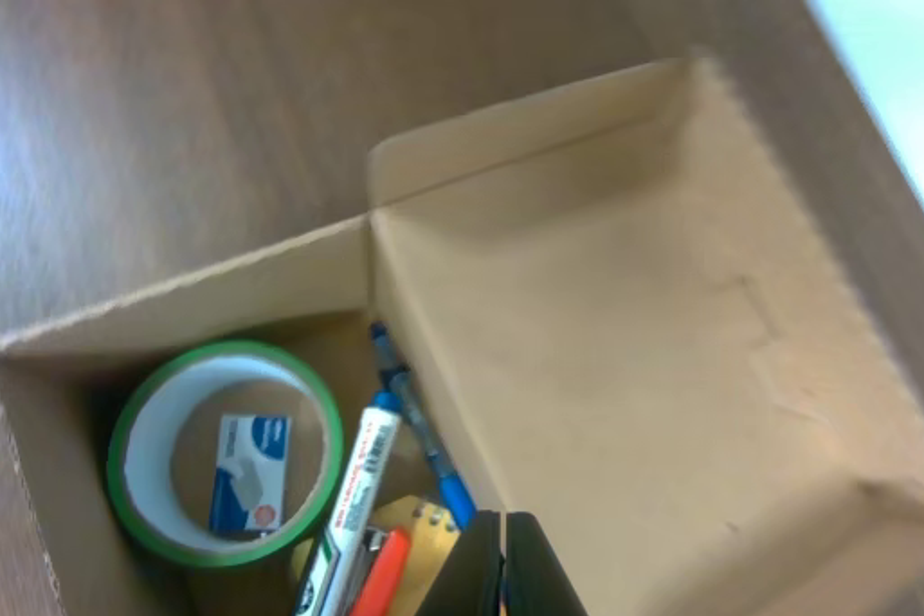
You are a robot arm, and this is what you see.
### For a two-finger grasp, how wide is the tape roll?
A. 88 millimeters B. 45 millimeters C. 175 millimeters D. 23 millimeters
A

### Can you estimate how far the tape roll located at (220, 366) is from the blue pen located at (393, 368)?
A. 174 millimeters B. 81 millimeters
B

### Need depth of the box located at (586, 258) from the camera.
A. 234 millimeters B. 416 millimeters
A

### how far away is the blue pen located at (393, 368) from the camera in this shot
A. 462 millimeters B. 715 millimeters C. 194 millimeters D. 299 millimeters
D

